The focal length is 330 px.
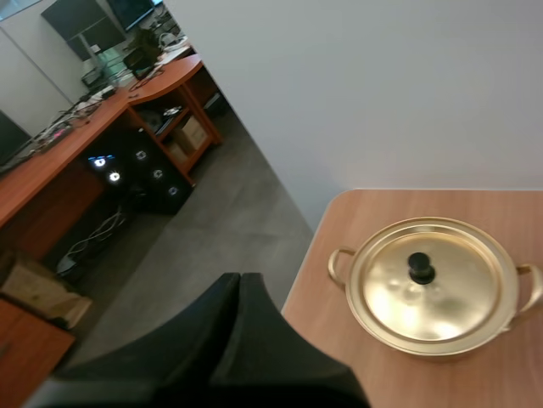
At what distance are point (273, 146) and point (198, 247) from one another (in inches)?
55.29

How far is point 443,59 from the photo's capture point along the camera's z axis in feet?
1.21

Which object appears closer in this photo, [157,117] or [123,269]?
[123,269]

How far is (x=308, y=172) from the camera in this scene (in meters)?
0.62

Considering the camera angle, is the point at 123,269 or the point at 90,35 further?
the point at 90,35

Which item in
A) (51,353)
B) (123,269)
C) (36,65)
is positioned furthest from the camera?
(36,65)

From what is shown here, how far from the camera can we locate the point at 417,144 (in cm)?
47.3

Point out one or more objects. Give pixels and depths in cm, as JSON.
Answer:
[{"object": "pot", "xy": [433, 289], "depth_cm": 34.3}]

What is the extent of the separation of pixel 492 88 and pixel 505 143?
0.08 m

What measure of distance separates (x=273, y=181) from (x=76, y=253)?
1.46m

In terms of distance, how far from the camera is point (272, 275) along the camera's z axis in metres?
1.50

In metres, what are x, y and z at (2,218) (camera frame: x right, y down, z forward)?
(-1.198, 0.064, 1.421)

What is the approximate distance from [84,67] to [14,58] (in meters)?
0.47

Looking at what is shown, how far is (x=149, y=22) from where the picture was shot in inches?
119.03

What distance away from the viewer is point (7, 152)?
7.361 feet

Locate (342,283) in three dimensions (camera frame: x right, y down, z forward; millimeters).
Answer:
(78, 96, 395)

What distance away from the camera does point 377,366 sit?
385 millimetres

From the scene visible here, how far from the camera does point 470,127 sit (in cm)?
41.8
